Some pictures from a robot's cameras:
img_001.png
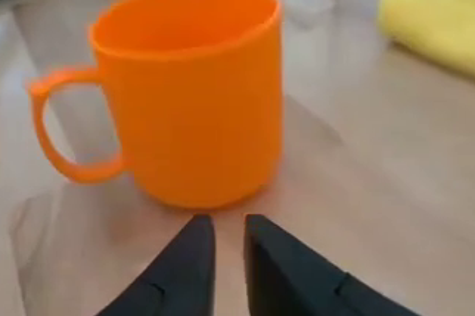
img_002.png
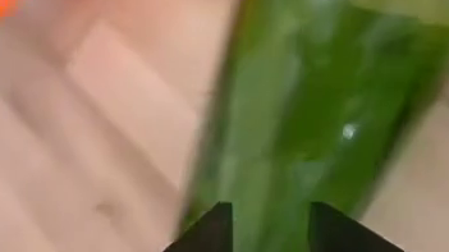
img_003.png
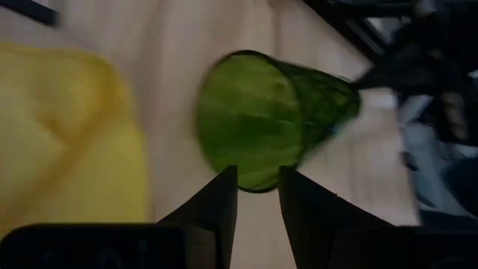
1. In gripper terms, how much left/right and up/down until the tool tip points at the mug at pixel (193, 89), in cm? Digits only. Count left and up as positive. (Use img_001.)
0.9, 1.2
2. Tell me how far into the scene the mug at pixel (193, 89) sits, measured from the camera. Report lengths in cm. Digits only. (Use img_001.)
18.9
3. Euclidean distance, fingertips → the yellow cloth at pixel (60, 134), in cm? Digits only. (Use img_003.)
8.9
